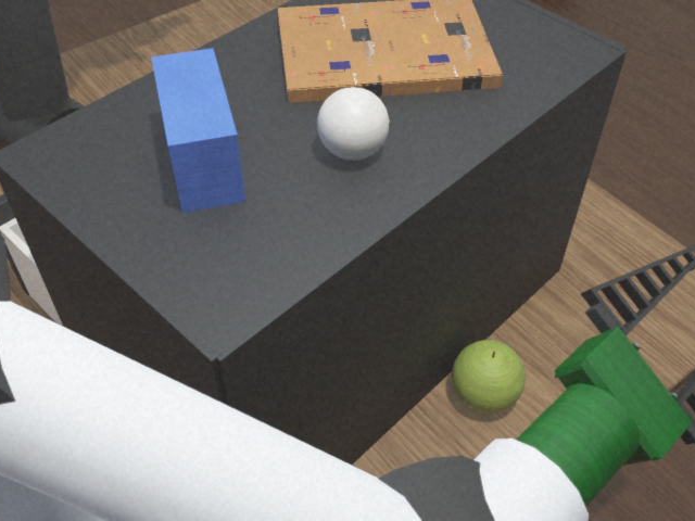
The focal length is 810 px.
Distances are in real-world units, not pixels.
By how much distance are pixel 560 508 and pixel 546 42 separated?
516mm

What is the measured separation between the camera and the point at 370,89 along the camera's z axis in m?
0.70

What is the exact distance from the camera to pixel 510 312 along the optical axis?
935 millimetres

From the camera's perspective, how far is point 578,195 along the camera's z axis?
88.4 cm

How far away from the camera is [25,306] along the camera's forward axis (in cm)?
95.4

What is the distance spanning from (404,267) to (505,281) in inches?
9.54

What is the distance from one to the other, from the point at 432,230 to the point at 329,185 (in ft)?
0.30

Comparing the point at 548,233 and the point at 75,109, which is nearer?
the point at 548,233

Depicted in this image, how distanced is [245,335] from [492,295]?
38.8 cm

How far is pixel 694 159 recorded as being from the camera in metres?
2.25

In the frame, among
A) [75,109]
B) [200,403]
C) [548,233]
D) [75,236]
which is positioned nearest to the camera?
[200,403]

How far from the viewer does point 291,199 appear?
2.039ft

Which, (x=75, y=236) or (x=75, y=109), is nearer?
(x=75, y=236)

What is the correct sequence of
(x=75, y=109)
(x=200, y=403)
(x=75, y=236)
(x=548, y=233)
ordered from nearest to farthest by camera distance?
(x=200, y=403), (x=75, y=236), (x=548, y=233), (x=75, y=109)

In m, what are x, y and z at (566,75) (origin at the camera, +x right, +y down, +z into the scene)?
(0.198, -0.168, 0.728)

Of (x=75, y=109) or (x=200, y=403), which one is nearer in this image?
(x=200, y=403)

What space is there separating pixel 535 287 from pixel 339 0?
401 millimetres

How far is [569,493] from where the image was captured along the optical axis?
37.2cm

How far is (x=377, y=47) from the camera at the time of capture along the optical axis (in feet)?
2.40

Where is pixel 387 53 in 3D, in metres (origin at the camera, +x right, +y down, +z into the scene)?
(0.036, -0.186, 0.725)

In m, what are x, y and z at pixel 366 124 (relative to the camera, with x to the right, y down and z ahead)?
(0.014, -0.103, 0.611)

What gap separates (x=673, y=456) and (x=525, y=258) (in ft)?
3.27

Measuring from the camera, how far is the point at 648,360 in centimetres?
90.3
